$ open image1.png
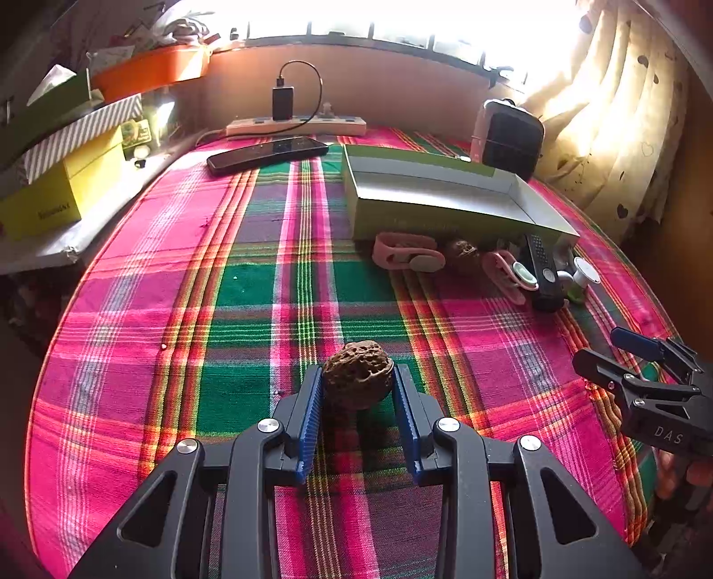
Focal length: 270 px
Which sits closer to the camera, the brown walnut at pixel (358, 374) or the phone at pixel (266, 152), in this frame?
The brown walnut.
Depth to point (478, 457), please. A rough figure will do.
6 cm.
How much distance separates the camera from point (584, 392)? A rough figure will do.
13 cm.
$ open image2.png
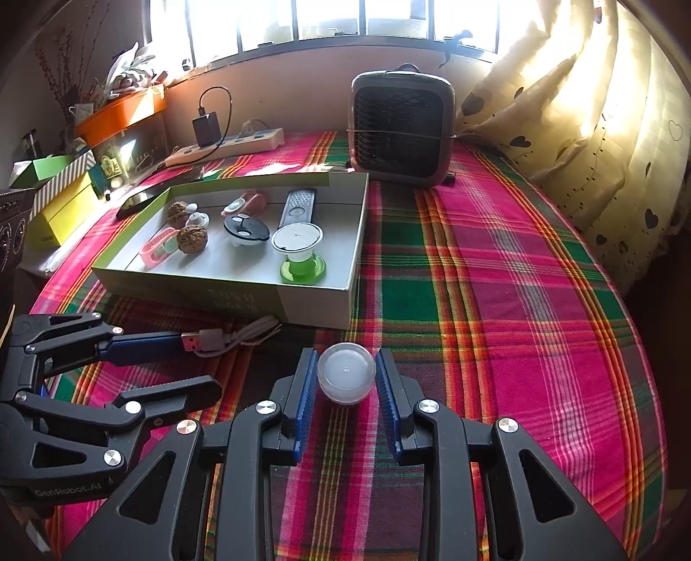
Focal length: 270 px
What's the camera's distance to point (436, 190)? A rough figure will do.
28 cm.
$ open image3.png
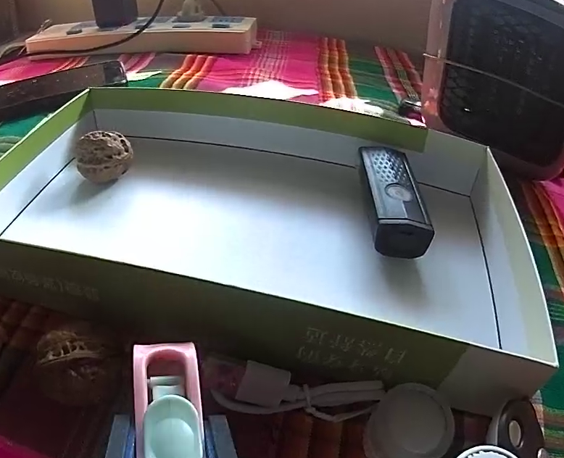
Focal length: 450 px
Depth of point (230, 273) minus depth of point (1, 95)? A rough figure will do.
-13 cm.
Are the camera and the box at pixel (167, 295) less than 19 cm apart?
Yes.
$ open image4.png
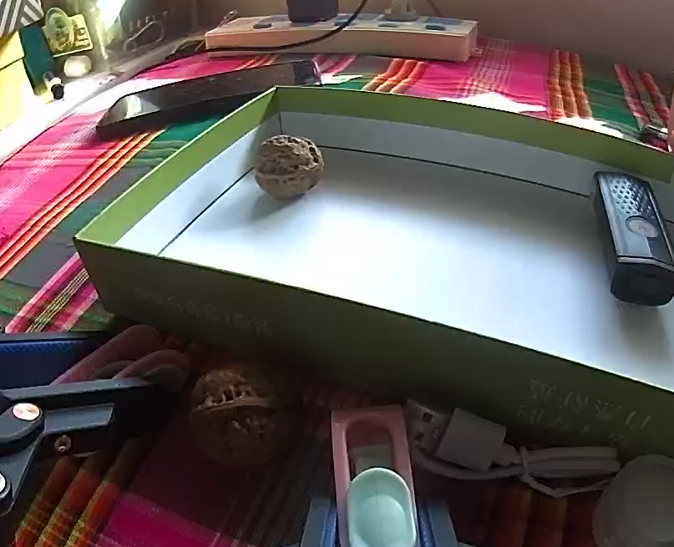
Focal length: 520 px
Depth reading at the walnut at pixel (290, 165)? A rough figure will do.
22 cm.
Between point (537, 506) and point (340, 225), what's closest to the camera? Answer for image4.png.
Point (537, 506).
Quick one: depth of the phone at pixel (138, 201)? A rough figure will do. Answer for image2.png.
31 cm.
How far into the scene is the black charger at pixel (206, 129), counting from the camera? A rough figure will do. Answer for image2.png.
39 cm.
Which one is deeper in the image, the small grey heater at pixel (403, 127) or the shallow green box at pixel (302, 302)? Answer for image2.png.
The small grey heater.
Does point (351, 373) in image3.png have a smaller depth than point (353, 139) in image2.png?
Yes.
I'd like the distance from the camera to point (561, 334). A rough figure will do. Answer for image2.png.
14 cm.
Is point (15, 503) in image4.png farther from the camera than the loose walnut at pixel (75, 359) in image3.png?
No.
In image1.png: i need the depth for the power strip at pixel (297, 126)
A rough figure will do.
40 cm.
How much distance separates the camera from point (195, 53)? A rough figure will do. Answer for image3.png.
43 cm.
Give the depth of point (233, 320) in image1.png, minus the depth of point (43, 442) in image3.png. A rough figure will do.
3 cm.
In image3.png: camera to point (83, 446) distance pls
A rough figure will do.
12 cm.
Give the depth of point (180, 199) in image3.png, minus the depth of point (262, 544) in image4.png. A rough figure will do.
10 cm.
